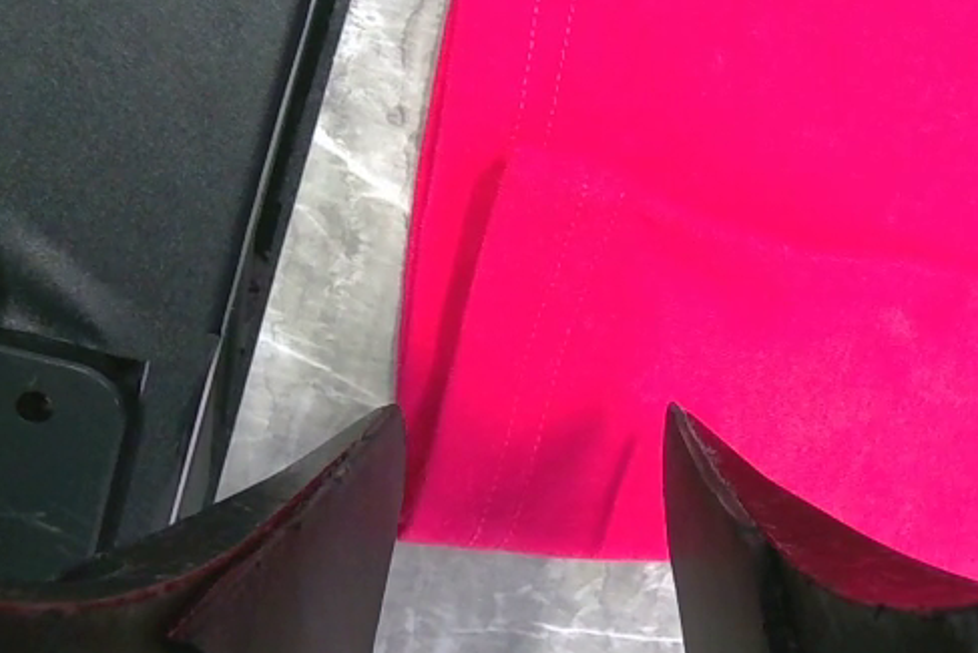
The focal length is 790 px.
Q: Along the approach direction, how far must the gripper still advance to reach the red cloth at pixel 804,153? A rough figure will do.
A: Around 2 in.
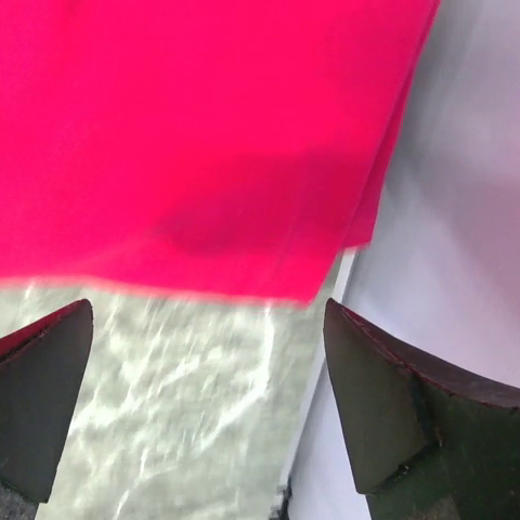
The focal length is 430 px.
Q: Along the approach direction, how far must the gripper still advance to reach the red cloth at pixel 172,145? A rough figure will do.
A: Around 2 in.
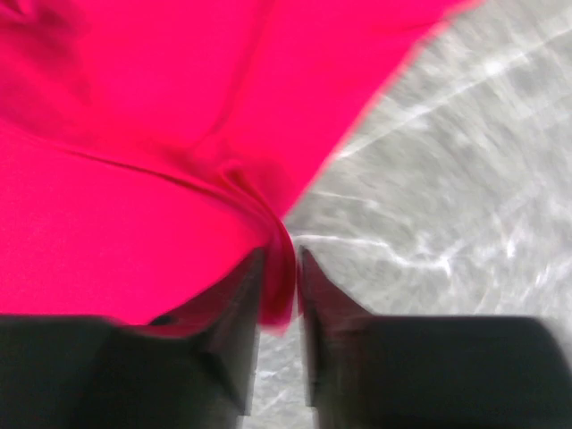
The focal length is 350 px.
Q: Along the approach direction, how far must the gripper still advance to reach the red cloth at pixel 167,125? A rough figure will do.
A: Around 2 in.
